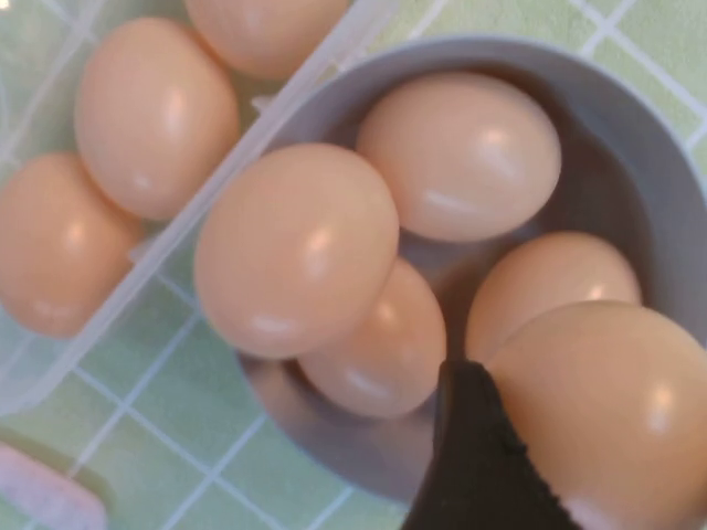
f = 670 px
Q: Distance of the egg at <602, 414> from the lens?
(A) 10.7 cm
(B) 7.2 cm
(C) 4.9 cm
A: (A) 10.7 cm
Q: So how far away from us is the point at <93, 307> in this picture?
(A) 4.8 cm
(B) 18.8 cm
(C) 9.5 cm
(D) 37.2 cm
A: (B) 18.8 cm
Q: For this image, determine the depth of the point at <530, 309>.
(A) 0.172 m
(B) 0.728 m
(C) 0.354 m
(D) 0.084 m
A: (A) 0.172 m
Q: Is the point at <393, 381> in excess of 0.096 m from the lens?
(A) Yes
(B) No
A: (A) Yes
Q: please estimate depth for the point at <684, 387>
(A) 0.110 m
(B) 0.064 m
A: (A) 0.110 m
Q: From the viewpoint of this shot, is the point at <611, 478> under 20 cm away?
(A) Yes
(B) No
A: (A) Yes
